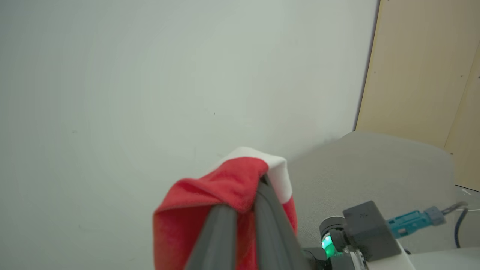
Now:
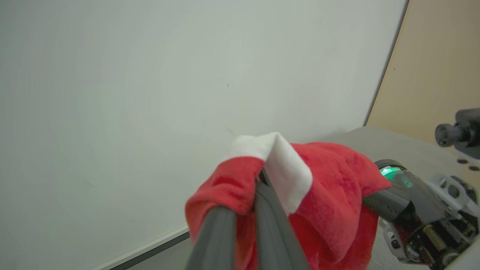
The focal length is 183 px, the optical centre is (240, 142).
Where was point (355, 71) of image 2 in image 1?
[337, 79]
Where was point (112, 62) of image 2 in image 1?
[100, 107]
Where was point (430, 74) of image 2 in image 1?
[409, 74]
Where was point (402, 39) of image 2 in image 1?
[377, 44]
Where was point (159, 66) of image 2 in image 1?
[146, 104]
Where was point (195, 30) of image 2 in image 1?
[178, 66]
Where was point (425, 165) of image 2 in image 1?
[416, 165]
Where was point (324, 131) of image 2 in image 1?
[316, 140]
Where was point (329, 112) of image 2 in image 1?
[317, 122]
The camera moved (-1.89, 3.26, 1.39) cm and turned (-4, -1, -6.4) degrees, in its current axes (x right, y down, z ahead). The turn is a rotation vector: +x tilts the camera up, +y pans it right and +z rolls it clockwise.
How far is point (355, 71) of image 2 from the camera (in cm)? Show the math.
Same point in image 1: (337, 79)
Lens distortion: small
Without the rotation = (337, 79) rotated by (4, 1, 6.4) degrees = (351, 76)
Parallax in y = 76 − 71 = 5 px, too small to triangulate
Depth ≈ 110.1 cm
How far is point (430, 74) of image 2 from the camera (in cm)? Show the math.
Same point in image 1: (409, 74)
Lens distortion: too large to triangulate
Depth ≈ 107.9 cm
